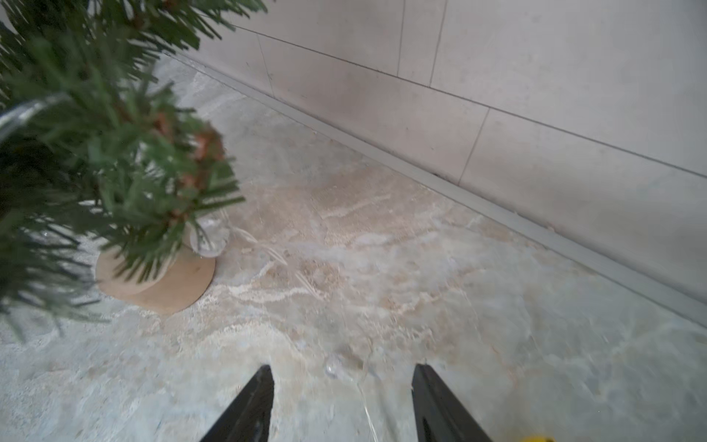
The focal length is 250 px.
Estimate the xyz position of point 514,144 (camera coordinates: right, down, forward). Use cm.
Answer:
(15.8, -7.5, 22.8)

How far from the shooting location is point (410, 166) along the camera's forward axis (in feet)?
1.042

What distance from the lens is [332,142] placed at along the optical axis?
0.339m

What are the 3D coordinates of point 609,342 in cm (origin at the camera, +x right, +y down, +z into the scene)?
(20.0, 7.8, 18.6)

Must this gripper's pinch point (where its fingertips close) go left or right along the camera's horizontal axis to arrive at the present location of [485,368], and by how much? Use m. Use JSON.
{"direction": "right", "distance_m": 0.105}

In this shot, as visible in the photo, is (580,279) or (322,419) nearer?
(322,419)

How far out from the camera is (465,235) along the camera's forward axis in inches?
9.59

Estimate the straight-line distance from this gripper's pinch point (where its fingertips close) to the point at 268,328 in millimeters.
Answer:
140

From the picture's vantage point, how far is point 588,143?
0.193m

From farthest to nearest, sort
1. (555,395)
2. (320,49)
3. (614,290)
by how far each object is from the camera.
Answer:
(320,49)
(614,290)
(555,395)

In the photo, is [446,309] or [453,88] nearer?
[446,309]

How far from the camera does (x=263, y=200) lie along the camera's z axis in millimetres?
296

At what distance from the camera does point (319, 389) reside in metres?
0.187

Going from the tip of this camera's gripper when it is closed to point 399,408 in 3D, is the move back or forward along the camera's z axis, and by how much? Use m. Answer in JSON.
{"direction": "forward", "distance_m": 0.081}

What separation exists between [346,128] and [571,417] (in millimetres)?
356

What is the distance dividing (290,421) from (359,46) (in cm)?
33.0

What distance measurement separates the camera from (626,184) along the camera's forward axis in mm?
194

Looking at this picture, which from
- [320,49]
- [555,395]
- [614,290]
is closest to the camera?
[555,395]

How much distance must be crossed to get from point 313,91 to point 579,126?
0.999ft

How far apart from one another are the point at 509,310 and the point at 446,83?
0.197m

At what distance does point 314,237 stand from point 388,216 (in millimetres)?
81

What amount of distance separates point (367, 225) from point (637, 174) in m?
0.213

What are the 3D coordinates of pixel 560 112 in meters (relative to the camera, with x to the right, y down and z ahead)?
(0.168, -0.086, 0.192)

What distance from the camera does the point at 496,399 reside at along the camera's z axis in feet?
0.570

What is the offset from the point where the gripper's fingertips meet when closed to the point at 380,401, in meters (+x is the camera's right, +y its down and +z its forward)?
(0.026, 0.065, 0.084)

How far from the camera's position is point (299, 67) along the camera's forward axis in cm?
34.6
